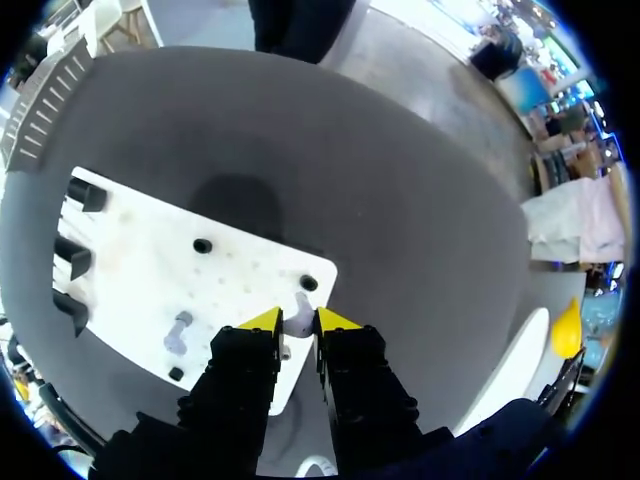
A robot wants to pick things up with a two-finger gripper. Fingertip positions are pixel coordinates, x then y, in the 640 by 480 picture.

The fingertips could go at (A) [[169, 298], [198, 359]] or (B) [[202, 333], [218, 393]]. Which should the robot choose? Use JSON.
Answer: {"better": "A", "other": "slips"}

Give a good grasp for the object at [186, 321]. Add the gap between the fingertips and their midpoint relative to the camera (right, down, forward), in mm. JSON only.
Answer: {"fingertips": [[164, 331], [202, 328]], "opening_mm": 36, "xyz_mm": [-94, 73, 128]}

